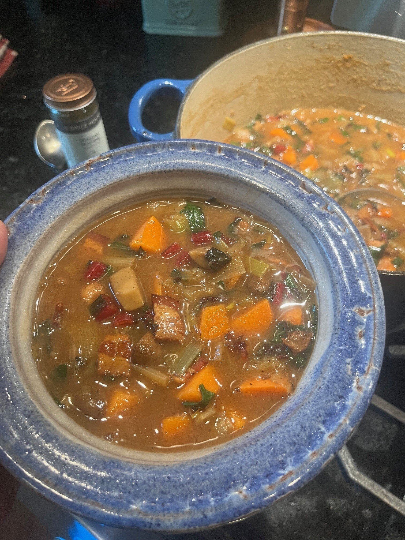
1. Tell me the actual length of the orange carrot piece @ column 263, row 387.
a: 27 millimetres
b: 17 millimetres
a
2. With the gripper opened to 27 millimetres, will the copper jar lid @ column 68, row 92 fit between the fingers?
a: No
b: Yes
a
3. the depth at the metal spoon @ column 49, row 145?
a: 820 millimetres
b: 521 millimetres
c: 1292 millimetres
b
